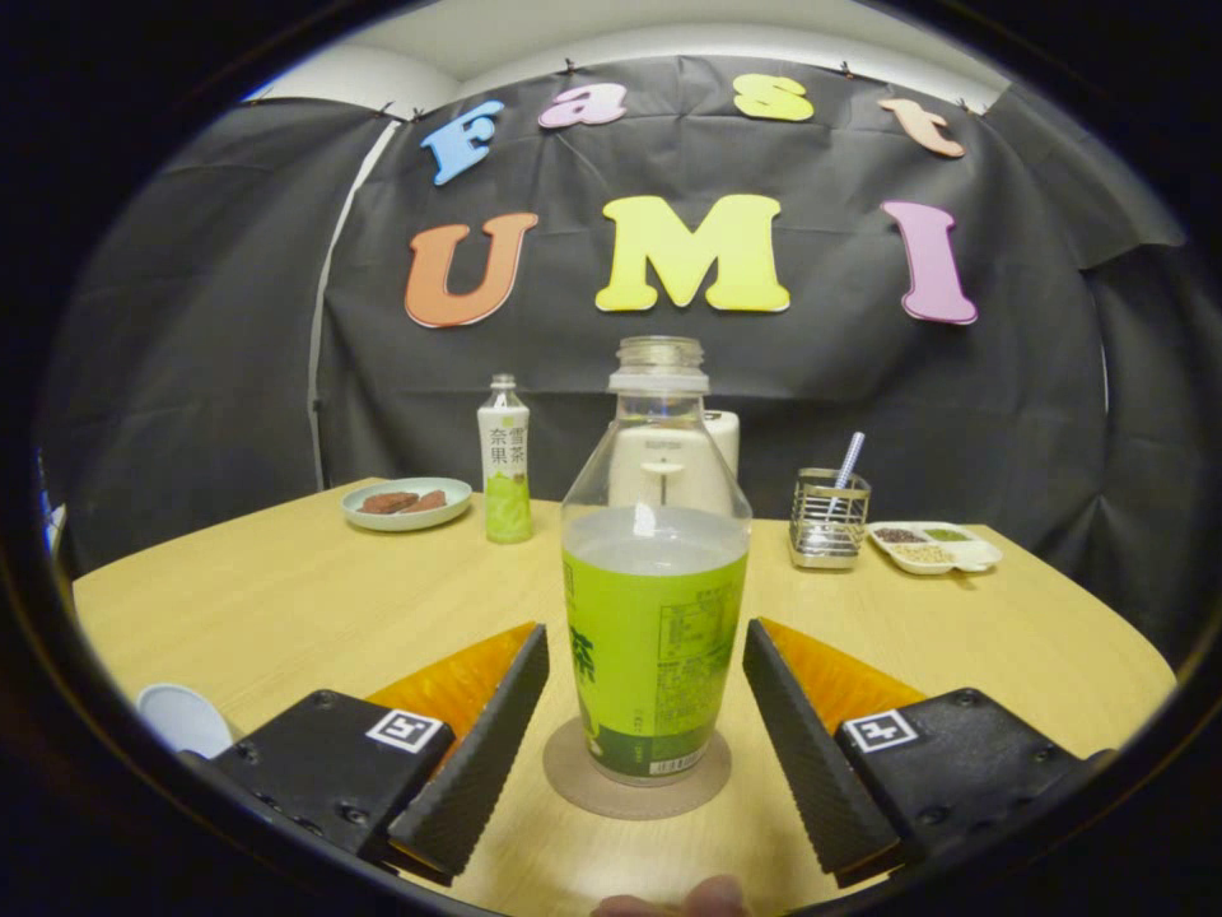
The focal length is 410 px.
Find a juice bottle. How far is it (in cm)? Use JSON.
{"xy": [656, 600], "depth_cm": 11.3}
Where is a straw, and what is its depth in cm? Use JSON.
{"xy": [852, 457], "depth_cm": 44.9}
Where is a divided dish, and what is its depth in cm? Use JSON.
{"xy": [936, 545], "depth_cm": 39.9}
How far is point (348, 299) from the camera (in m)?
0.713
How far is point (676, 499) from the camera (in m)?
0.123
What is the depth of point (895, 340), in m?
0.566
